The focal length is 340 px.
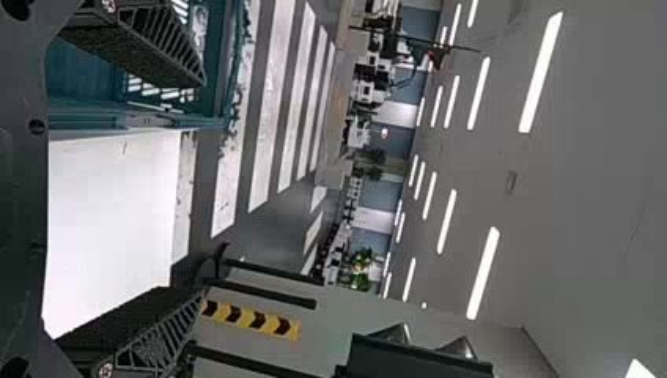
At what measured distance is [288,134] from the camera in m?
4.144

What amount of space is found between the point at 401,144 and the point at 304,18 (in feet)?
35.242

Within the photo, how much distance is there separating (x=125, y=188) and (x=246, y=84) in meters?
2.331

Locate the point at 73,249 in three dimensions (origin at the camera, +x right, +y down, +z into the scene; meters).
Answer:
(-0.340, 0.081, 0.441)

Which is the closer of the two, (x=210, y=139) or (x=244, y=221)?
(x=210, y=139)

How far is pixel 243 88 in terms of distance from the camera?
2.640 meters

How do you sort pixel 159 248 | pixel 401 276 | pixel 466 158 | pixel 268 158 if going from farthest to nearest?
pixel 401 276, pixel 466 158, pixel 268 158, pixel 159 248

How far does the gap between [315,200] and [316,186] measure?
0.316 m

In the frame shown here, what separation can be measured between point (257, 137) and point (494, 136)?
11.418 ft

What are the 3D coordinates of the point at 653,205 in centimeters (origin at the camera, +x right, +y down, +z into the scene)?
(182.6, 10.3, 193.0)

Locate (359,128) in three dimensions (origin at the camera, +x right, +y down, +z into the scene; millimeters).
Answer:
(705, -1621, 9373)

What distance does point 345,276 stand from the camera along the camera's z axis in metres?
11.266

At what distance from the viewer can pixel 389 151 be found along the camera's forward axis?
14.162 meters

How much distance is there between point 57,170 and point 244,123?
8.160 feet

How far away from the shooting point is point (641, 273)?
6.320ft

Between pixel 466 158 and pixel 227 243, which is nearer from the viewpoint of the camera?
pixel 227 243

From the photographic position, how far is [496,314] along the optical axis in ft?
11.943

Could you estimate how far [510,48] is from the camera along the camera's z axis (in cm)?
495.0

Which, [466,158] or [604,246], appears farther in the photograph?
[466,158]

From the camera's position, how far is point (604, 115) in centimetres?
252.4

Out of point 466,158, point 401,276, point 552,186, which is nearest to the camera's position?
point 552,186

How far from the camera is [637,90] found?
2.241 m

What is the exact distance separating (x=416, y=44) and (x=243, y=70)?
4.494m
